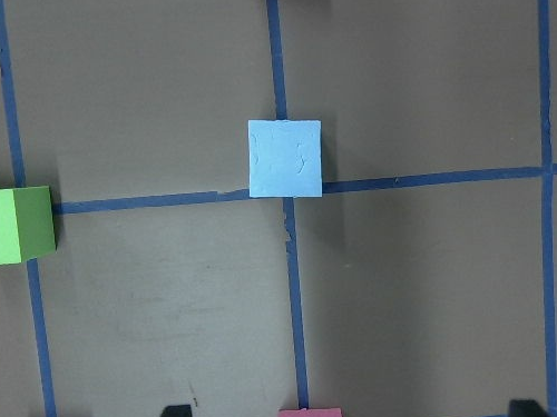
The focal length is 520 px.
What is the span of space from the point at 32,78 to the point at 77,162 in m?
0.08

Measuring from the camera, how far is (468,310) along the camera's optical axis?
47.6cm

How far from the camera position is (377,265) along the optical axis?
47.7cm

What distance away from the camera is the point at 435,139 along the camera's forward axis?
467 mm

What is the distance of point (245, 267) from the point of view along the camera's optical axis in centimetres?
48.1

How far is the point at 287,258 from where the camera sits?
47.9cm

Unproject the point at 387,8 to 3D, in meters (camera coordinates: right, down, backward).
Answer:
(0.097, -0.178, -0.462)

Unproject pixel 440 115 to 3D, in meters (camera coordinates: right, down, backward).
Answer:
(0.147, -0.085, -0.465)

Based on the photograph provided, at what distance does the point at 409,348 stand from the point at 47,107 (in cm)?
39.9

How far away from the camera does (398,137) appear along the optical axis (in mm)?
468

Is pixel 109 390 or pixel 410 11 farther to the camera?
pixel 109 390

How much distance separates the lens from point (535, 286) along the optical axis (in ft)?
1.55

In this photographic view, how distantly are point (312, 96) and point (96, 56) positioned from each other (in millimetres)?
195

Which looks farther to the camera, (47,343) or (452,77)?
(47,343)

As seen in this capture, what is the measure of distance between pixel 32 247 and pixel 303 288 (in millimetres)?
237

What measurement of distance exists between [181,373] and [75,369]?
10.0 centimetres

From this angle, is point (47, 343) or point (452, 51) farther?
point (47, 343)

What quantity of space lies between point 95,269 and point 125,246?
0.118 ft

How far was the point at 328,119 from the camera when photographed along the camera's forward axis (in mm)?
470

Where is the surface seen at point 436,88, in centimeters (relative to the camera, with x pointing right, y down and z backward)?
(14.2, -10.9, -46.4)

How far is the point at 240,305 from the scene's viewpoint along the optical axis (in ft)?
1.59
